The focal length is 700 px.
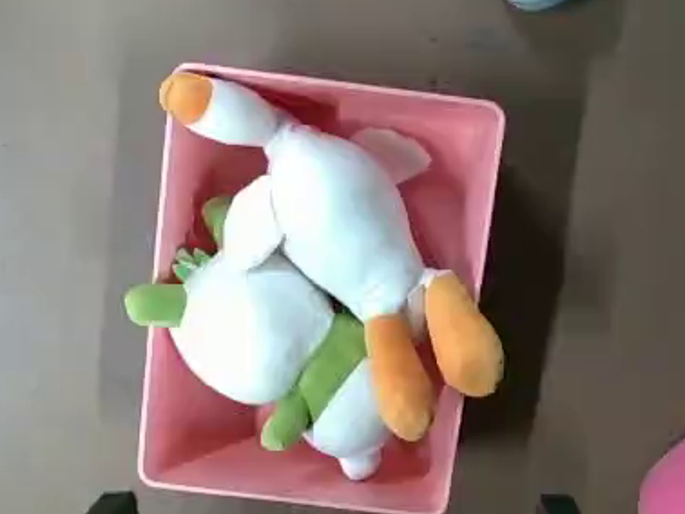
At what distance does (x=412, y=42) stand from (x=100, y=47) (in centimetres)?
26.4

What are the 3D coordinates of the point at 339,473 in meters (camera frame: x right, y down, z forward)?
(-0.002, 0.181, 0.586)

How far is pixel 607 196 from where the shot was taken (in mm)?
595

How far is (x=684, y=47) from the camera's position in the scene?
1.886 feet

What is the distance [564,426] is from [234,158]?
0.375m

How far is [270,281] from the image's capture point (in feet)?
1.707

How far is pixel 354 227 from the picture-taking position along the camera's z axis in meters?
0.504

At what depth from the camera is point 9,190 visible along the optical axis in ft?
2.052

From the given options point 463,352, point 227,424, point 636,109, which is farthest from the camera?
point 227,424

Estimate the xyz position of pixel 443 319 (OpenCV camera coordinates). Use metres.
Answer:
(0.072, 0.044, 0.496)

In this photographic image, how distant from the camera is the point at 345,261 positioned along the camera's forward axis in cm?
50.9

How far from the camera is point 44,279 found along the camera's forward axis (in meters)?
0.634

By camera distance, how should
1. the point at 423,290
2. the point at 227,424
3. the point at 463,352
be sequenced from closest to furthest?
1. the point at 463,352
2. the point at 423,290
3. the point at 227,424

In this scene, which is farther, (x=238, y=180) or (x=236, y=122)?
(x=238, y=180)

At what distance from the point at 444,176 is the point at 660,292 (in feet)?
0.712

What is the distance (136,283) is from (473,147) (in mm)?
316

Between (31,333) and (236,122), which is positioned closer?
(236,122)

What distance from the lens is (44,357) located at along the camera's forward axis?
64.4 centimetres

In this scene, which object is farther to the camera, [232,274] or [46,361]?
[46,361]

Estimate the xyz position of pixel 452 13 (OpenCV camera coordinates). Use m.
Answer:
(0.092, -0.205, 0.583)

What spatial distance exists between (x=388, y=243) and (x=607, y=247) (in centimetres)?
21.5

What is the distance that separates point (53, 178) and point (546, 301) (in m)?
0.444

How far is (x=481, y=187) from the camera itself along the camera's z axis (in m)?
0.536
